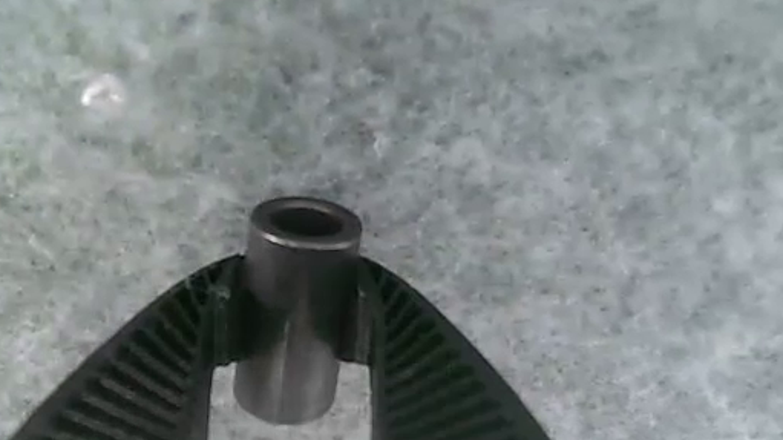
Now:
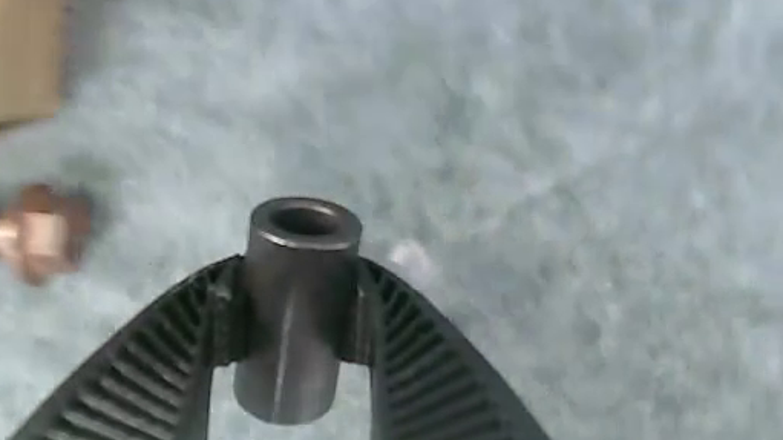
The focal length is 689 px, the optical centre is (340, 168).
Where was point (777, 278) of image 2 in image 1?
[579, 20]
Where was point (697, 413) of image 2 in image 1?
[516, 201]
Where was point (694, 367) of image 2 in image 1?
[499, 150]
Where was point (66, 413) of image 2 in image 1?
on the gripper
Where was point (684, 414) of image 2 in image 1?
[500, 206]
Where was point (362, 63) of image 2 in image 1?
out of view
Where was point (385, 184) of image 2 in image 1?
[68, 14]
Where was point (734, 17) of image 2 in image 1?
out of view
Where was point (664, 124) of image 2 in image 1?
out of view
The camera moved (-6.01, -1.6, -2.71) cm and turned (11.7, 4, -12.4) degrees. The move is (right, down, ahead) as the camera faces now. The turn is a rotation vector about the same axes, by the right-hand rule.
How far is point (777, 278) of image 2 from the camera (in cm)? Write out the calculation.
Match in image 1: (579, 20)
Lens distortion: small
Corrected for the turn = (579, 20) rotated by (-11.7, -4, 12.4) degrees = (534, 211)
Parallax in x = 534 - 777 = -243 px
Pixels from centre = 534 - 340 = 194 px
Depth = (focal length * move right - pixels from centre * move ahead) / parallax = (689 * (-6.01) - 194 * (-2.71)) / (-243) = (-4140.89 - (-525.74)) / (-243) = -3615.15 / (-243) = 14.9 cm
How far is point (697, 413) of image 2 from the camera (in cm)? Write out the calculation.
Match in image 1: (516, 201)
Lens distortion: small
Corrected for the turn = (516, 201) rotated by (-11.7, -4, 12.4) degrees = (444, 376)
Parallax in x = 444 - 697 = -253 px
Pixels from centre = 444 - 340 = 104 px
Depth = (focal length * move right - pixels from centre * move ahead) / parallax = (689 * (-6.01) - 104 * (-2.71)) / (-253) = (-4140.89 - (-281.84)) / (-253) = -3859.05 / (-253) = 15.3 cm
